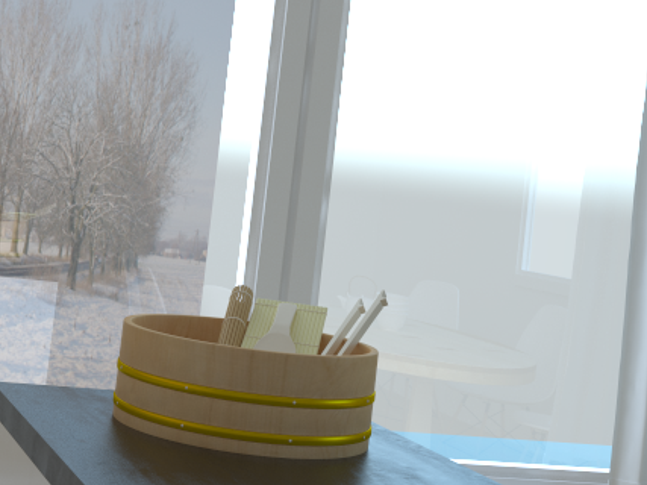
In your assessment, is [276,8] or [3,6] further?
[276,8]

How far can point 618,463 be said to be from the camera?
375 cm

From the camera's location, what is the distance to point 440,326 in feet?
12.1

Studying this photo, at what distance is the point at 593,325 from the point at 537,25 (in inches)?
33.1

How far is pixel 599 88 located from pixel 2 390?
228cm

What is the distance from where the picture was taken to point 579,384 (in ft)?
12.7

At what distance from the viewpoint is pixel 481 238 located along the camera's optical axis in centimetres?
371

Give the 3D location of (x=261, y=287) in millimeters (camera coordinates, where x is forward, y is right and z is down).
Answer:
(3438, -158, 112)

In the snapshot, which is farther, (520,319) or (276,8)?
(520,319)

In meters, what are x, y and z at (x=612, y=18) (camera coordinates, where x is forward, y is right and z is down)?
(3.83, 0.80, -0.63)

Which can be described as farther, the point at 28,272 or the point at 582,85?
the point at 582,85

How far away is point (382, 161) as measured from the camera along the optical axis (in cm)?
358

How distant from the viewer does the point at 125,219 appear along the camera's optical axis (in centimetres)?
332

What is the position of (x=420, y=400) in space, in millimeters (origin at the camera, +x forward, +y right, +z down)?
(3678, 249, 412)

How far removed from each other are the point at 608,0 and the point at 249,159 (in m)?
1.15

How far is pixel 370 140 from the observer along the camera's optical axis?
11.7ft

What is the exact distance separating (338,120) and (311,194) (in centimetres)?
21

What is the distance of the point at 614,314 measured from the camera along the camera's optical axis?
12.8 feet

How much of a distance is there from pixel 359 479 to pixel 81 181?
66.3 inches

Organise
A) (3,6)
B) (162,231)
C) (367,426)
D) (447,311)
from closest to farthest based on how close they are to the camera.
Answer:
(367,426)
(3,6)
(162,231)
(447,311)

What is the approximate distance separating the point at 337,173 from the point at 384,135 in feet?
0.55

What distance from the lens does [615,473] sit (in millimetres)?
3752

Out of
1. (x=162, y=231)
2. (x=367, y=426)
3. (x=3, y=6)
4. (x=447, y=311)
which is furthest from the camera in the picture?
(x=447, y=311)
